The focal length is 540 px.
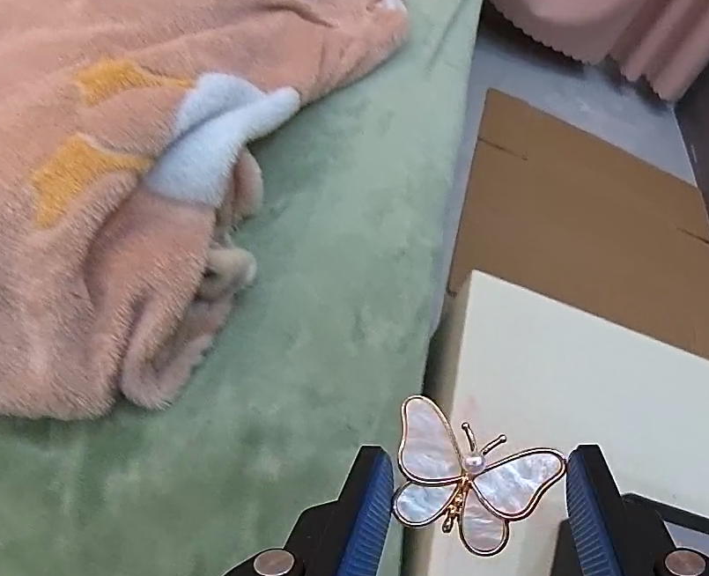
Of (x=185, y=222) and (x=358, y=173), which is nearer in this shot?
(x=185, y=222)

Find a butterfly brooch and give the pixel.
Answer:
[468, 478]

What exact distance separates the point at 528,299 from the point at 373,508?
0.245 meters

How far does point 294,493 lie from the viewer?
8.87 inches

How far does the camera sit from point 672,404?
295 mm

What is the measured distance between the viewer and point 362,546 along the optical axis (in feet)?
0.285

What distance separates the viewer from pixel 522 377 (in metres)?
0.284

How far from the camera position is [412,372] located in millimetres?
279

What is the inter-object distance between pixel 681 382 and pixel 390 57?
0.353m

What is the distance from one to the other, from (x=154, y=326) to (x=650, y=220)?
3.924ft

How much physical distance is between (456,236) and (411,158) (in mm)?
593

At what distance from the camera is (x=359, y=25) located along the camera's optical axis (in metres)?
0.427

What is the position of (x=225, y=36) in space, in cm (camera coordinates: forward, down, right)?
(30.1, -15.2, -8.6)

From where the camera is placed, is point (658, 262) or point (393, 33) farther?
point (658, 262)

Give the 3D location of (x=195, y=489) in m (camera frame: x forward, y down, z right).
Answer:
(0.217, 0.084, -0.072)

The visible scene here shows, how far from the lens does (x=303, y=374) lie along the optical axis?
0.854ft

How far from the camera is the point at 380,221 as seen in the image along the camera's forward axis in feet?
1.082

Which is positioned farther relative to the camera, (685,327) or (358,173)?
(685,327)
